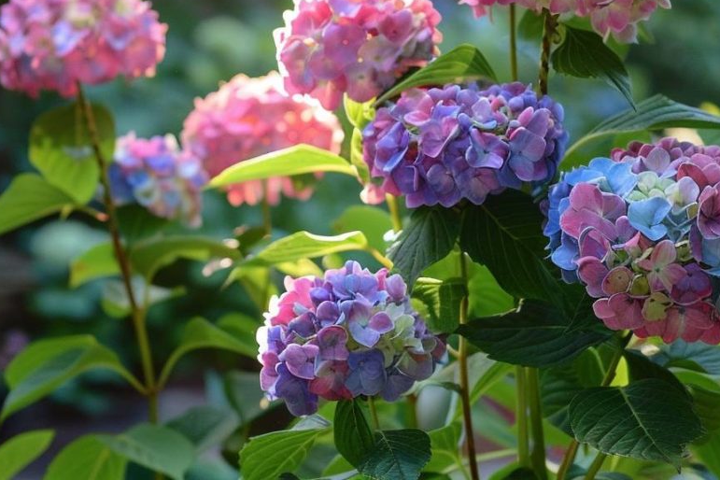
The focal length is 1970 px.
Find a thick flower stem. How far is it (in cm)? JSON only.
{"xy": [123, 262], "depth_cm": 156.5}
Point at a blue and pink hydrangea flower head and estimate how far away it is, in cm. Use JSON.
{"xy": [683, 239], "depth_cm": 113.7}
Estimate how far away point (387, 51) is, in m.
1.304
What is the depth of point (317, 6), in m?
1.314
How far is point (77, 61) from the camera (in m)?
1.520
